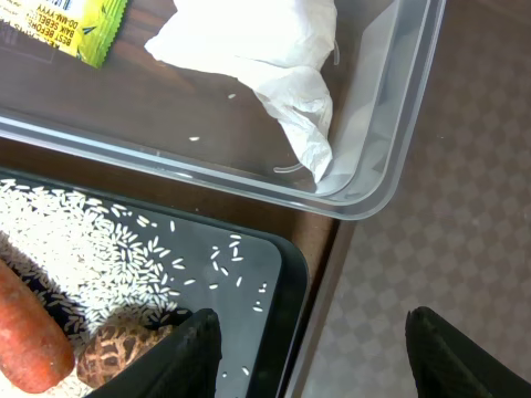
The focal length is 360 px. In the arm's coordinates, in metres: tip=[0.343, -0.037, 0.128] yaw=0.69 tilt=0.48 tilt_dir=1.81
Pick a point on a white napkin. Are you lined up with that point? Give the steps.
White napkin: pixel (261, 42)
Spot straight below the gripper: (266, 247)
Offset right in the picture: about -0.004 m
Offset up in the picture: about 0.120 m
Picture right, in the arm's axes = (cos(yaw), sin(yaw)) = (cos(0.69), sin(0.69)) = (0.771, 0.637)
Picture up, in the arm's axes = (-sin(yaw), cos(yaw)) = (-0.637, 0.771)
Move = offset right * picture right + offset up * picture up = -0.004 * (0.771, 0.637) + 0.120 * (-0.637, 0.771) = (-0.080, 0.090) m
Goal = tip + move = (0.343, -0.037) + (-0.080, 0.090) = (0.263, 0.053) m
Distance to move = sqrt((-0.080)^2 + 0.090^2) = 0.120 m
Lined up (within 0.02 m)? 0.120 >= 0.02, so no
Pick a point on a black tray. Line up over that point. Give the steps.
Black tray: pixel (259, 333)
Spot straight below the gripper: (266, 247)
Offset right in the picture: about -0.004 m
Offset up in the picture: about -0.055 m
Picture right, in the arm's axes = (cos(yaw), sin(yaw)) = (cos(0.69), sin(0.69)) = (0.771, 0.637)
Picture up, in the arm's axes = (-sin(yaw), cos(yaw)) = (-0.637, 0.771)
Move = offset right * picture right + offset up * picture up = -0.004 * (0.771, 0.637) + (-0.055) * (-0.637, 0.771) = (0.032, -0.045) m
Goal = tip + move = (0.343, -0.037) + (0.032, -0.045) = (0.375, -0.082) m
Distance to move = sqrt(0.032^2 + (-0.045)^2) = 0.055 m
Already lined up (within 0.02 m)? 0.055 >= 0.02, so no
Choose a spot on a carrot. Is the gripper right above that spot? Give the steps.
Carrot: pixel (25, 342)
Spot straight below the gripper: (266, 247)
Offset right in the picture: about -0.121 m
Offset up in the picture: about -0.040 m
Picture right, in the arm's axes = (cos(yaw), sin(yaw)) = (cos(0.69), sin(0.69)) = (0.771, 0.637)
Picture up, in the arm's axes = (-sin(yaw), cos(yaw)) = (-0.637, 0.771)
Move = offset right * picture right + offset up * picture up = -0.121 * (0.771, 0.637) + (-0.040) * (-0.637, 0.771) = (-0.068, -0.108) m
Goal = tip + move = (0.343, -0.037) + (-0.068, -0.108) = (0.275, -0.145) m
Distance to move = sqrt((-0.068)^2 + (-0.108)^2) = 0.128 m
Lined up (within 0.02 m)? 0.128 >= 0.02, so no
